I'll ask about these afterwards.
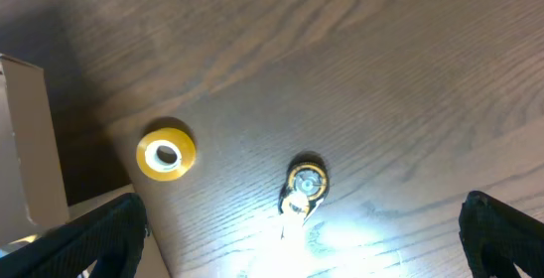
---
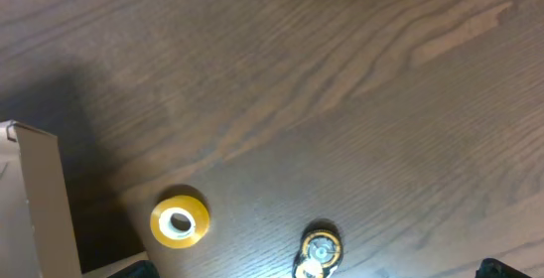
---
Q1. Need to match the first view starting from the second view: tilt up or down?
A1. down

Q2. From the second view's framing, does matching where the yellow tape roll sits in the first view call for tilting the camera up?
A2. no

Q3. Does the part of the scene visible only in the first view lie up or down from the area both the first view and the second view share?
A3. down

